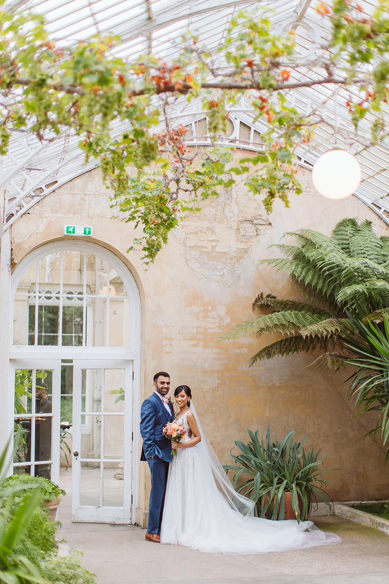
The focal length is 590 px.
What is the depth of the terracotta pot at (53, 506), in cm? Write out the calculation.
Edges: (59, 495), (52, 520)
Actual span ≈ 26.5 cm
Span in the image = √((59 − 52)² + (520 − 495)²) = 26 px
Distance from the camera = focal length × actual span / span in the image = 590 × 26.5 / 26 = 601.3 cm
